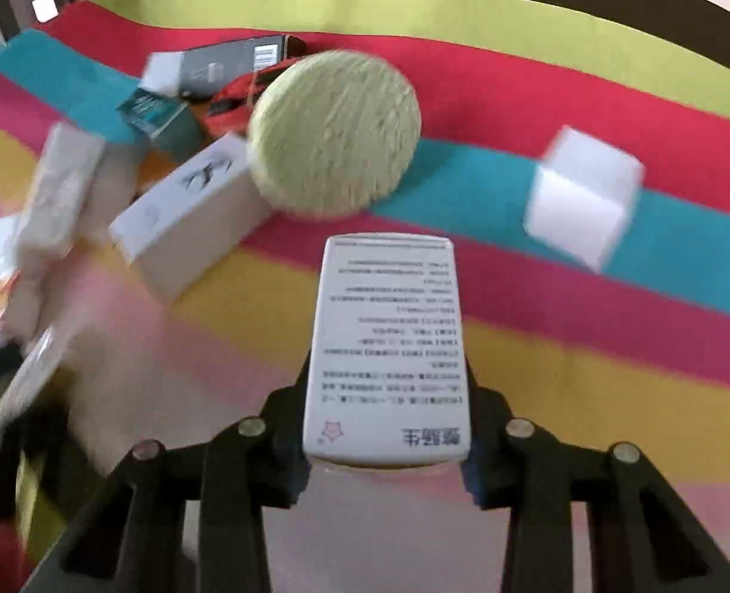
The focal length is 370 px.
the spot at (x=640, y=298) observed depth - 0.126 meters
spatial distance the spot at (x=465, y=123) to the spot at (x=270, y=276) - 0.138 meters
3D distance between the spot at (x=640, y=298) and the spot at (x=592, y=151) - 0.067 meters
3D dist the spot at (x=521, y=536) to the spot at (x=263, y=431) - 0.059 meters
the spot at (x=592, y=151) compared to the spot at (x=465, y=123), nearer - the spot at (x=592, y=151)
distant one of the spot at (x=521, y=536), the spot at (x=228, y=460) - the spot at (x=228, y=460)
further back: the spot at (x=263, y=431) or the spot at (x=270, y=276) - the spot at (x=270, y=276)
